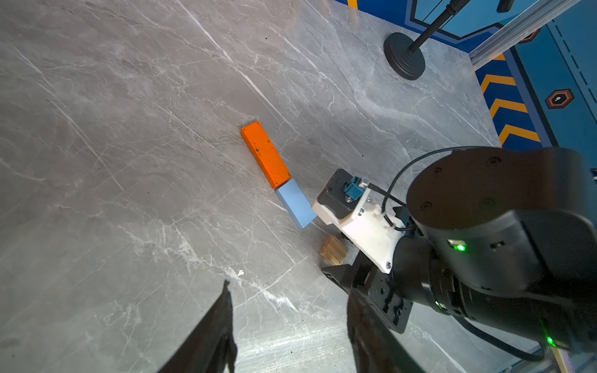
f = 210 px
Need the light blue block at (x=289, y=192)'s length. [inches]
2.4

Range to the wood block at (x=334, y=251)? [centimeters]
28.8

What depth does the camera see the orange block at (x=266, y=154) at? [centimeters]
28.8

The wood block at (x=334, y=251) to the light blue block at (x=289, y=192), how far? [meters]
0.099

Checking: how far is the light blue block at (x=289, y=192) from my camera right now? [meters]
0.287

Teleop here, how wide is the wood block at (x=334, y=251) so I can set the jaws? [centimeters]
3.5

